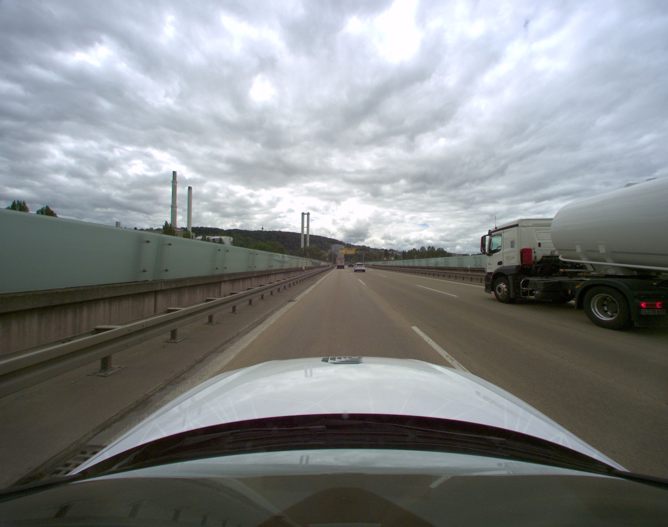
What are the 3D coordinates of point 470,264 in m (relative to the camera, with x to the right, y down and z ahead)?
(11.25, 0.25, 21.39)

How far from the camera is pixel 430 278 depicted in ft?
79.8

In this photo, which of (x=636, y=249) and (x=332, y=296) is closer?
(x=636, y=249)

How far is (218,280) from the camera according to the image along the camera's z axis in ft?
26.5

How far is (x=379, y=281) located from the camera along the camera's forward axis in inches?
843

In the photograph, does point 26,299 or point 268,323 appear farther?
point 268,323

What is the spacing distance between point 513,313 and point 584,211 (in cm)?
320

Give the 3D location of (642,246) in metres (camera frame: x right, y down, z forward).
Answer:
(6.44, -0.32, 5.30)

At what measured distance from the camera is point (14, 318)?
3.11 m

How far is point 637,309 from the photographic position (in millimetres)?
5274

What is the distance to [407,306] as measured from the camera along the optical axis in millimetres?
8712

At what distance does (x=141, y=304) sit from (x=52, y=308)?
1555 millimetres

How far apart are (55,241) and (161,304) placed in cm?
255

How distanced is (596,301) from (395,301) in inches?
223

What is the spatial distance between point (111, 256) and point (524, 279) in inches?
431

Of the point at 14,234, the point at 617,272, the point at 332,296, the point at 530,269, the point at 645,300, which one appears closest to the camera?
the point at 14,234

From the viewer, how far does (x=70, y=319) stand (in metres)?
3.77

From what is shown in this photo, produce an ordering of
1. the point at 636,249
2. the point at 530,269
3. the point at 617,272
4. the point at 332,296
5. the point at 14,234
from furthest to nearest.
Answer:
the point at 332,296, the point at 530,269, the point at 617,272, the point at 636,249, the point at 14,234

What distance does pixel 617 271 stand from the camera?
6.19 m

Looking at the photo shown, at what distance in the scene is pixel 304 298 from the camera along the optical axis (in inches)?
433

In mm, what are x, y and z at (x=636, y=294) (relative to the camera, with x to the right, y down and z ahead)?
(6110, 658, 5133)

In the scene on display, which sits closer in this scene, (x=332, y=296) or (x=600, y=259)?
(x=600, y=259)

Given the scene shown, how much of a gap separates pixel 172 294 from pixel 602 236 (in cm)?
1048
